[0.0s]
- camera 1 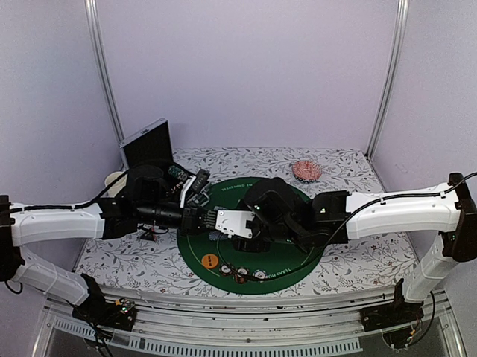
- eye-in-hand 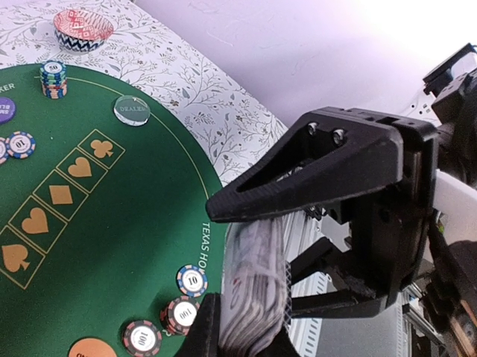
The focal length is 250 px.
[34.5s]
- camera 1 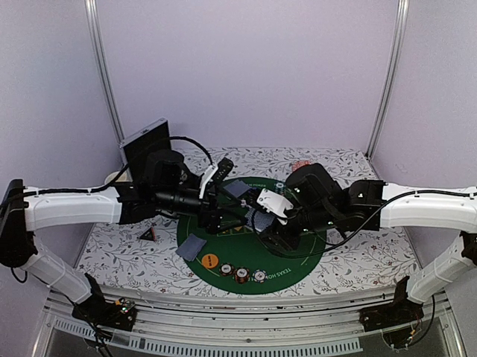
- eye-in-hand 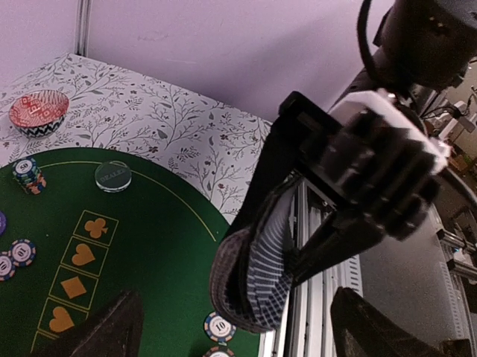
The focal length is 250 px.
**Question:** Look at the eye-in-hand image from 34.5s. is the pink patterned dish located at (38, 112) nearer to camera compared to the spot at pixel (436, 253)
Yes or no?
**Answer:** yes

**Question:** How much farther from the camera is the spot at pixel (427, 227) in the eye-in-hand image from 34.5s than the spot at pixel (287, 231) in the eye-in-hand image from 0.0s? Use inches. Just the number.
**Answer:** 6.1

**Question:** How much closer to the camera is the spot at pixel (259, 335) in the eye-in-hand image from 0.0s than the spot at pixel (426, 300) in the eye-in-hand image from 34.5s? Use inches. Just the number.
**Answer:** 13.5

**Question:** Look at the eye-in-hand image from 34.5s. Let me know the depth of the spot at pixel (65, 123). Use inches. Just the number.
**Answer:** 16.2

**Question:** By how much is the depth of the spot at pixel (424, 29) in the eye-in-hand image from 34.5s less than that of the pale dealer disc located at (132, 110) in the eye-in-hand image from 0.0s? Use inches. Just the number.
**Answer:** 11.0

